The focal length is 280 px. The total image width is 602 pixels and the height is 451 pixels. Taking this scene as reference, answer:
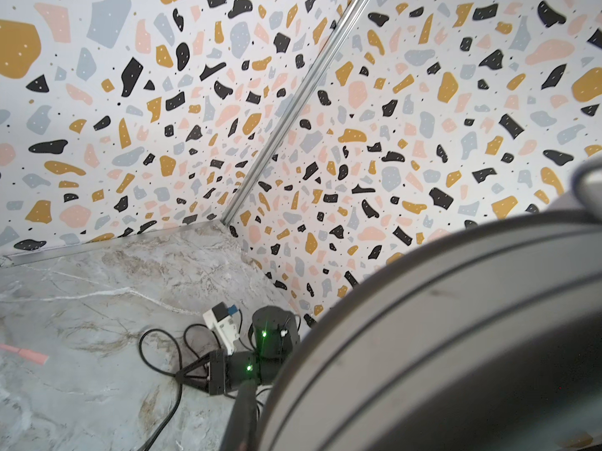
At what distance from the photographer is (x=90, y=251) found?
1.773ft

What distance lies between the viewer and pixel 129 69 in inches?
16.59

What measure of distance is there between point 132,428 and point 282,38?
749 millimetres

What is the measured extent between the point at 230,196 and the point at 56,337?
603 mm

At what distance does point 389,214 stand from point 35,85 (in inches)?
30.20

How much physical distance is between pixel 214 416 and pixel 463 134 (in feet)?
2.613

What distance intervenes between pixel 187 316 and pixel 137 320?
0.106m

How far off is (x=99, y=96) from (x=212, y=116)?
24.5cm

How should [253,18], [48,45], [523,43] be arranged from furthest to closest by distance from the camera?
[523,43] → [253,18] → [48,45]

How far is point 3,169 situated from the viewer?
365mm

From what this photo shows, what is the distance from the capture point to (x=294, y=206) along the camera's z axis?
0.902 m

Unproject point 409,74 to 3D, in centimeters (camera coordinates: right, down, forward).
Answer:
(26.1, -34.7, 75.3)

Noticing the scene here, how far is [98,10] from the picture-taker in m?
0.347

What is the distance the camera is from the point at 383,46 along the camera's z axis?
2.487ft

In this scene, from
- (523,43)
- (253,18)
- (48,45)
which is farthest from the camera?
(523,43)

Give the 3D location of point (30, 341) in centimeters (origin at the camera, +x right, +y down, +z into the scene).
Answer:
(-41.2, 16.4, 37.2)

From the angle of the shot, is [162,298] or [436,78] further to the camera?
[436,78]

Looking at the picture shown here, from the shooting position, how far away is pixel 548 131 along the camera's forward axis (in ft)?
2.249

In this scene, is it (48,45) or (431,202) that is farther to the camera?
(431,202)

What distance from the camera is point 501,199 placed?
0.725 meters

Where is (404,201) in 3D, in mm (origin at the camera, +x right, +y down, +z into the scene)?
(272, -57, 795)

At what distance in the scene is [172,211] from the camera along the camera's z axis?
73.8cm
